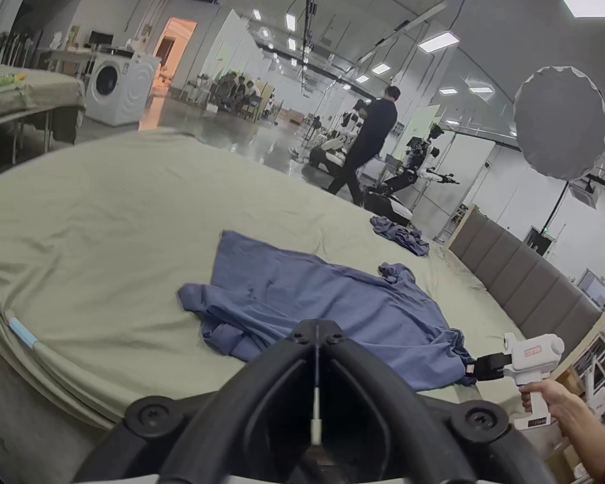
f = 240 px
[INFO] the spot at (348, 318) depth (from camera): 43 centimeters.
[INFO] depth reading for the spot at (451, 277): 97 centimeters.
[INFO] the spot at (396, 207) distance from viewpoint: 281 centimeters.
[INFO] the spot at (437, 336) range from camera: 49 centimeters.
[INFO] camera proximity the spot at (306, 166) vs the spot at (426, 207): The spot at (426, 207).
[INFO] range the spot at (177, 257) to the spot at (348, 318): 34 centimeters.
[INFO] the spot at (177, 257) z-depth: 39 centimeters.
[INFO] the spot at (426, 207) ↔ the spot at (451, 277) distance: 281 centimeters.
